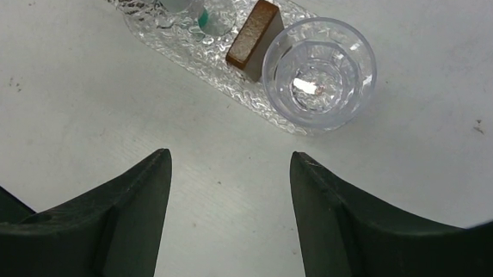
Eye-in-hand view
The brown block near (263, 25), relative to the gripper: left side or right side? right
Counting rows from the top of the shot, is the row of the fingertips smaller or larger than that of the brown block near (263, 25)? larger
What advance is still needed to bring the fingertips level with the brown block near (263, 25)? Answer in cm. 15.0
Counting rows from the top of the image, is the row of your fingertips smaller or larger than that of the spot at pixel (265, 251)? smaller
